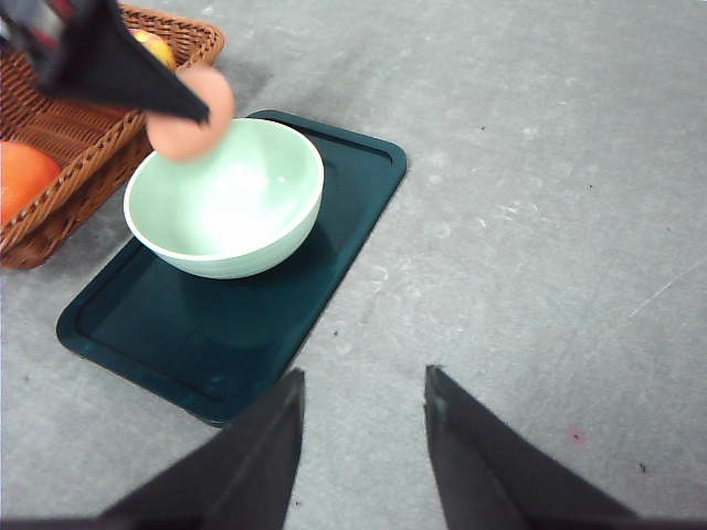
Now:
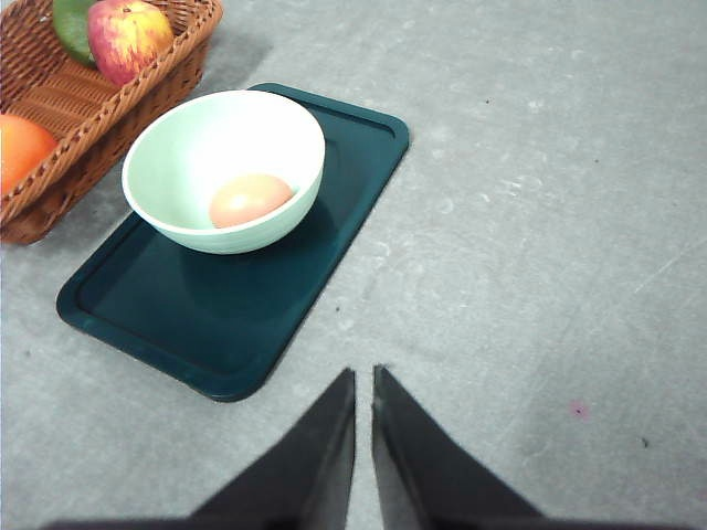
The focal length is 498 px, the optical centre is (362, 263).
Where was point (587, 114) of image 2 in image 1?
[580, 140]
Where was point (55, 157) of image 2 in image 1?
[58, 183]
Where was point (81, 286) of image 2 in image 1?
[81, 311]
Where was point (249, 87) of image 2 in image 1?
[249, 114]
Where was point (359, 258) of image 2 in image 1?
[357, 283]
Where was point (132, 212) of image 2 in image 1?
[132, 237]
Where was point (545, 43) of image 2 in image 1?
[538, 71]
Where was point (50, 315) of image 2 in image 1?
[49, 340]
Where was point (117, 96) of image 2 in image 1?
[121, 123]
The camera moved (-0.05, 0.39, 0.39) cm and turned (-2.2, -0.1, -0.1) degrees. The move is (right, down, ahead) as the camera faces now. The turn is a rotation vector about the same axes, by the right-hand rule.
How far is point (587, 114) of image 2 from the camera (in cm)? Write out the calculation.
In image 1: (580, 140)
Lens distortion: small
Corrected for the turn = (580, 140) rotated by (2.2, 0.1, 0.1) degrees = (584, 120)
Disparity in y = 120 - 114 = 6 px, too small to triangulate
Depth by eye ≈ 42.9 cm
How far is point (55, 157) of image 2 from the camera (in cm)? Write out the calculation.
In image 1: (58, 183)
Lens distortion: small
Corrected for the turn = (58, 183) rotated by (2.2, 0.1, 0.1) degrees = (57, 163)
Disparity in y = 163 - 157 = 6 px, too small to triangulate
Depth by eye ≈ 34.1 cm
